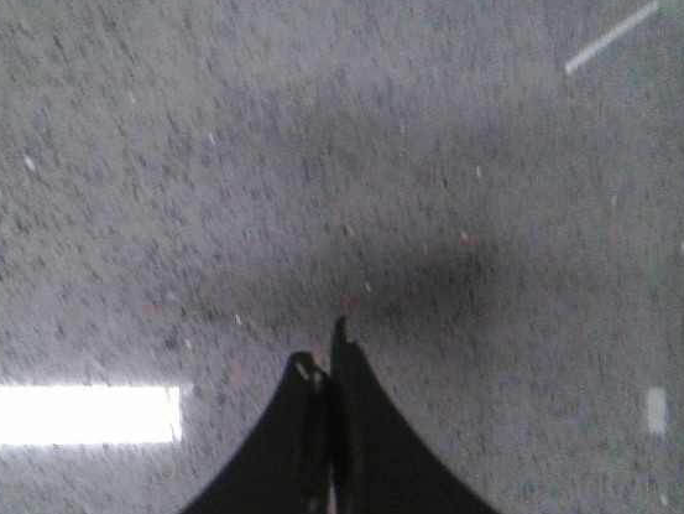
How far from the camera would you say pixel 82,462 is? 27.4 cm
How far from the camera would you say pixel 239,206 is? 29.5 cm
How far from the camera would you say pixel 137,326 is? 28.2 cm
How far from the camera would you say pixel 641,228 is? 33.8 cm
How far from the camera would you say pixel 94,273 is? 28.0 cm
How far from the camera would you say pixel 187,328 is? 28.7 cm
